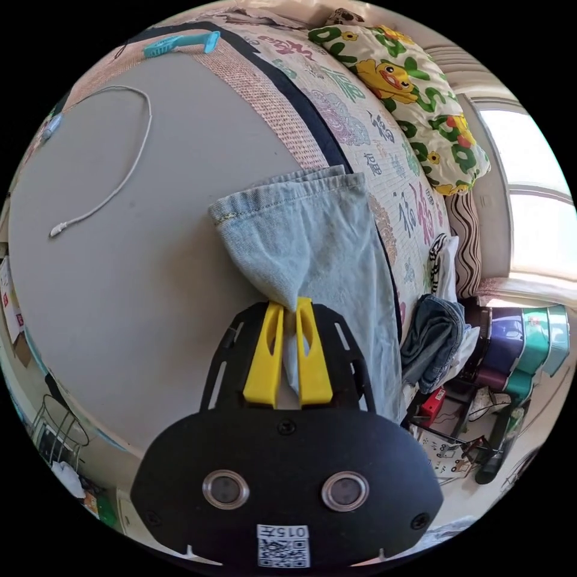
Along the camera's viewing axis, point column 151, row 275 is 13.5 cm out.
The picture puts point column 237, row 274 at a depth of 18.1 cm.
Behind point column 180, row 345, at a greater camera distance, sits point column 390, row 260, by 18.1 cm.
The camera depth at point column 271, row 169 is 18.5 cm.
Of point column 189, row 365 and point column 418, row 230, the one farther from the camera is point column 418, row 230.
